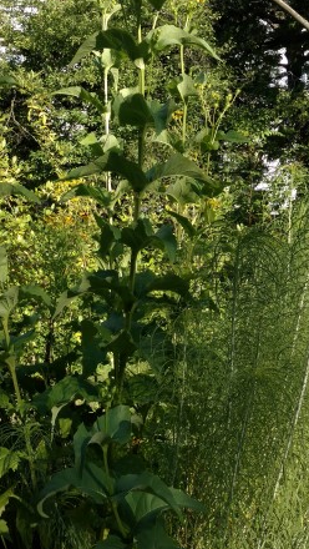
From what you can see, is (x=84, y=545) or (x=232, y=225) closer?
(x=84, y=545)

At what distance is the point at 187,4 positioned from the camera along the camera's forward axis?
3.85 metres

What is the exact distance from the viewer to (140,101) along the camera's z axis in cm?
228

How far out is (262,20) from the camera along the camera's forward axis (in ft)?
44.5

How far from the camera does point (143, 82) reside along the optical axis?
2557 mm

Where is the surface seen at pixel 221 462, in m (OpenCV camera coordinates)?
(0.20, 0.56, 2.70)

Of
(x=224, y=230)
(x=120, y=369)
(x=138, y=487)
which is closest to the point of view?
(x=138, y=487)

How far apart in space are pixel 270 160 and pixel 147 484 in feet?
33.1

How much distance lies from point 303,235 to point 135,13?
105cm

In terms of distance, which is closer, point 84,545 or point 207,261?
point 84,545

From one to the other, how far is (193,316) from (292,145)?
9505 millimetres

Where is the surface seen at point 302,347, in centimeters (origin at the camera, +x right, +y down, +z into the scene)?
(46, 23, 285)

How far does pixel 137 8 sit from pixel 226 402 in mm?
1156

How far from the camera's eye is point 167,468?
8.96 ft

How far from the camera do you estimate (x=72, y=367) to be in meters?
3.77

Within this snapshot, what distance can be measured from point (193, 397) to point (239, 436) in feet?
0.63

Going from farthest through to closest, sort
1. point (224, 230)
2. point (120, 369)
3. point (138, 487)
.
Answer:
point (224, 230) → point (120, 369) → point (138, 487)

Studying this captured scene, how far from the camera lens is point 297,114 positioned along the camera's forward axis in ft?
39.5

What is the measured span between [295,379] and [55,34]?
10.4 meters

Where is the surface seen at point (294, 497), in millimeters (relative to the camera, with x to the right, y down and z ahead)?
(414, 657, 2695)

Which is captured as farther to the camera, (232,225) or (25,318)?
(232,225)

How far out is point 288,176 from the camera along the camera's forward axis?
5013 millimetres

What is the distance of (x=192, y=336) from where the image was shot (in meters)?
2.80
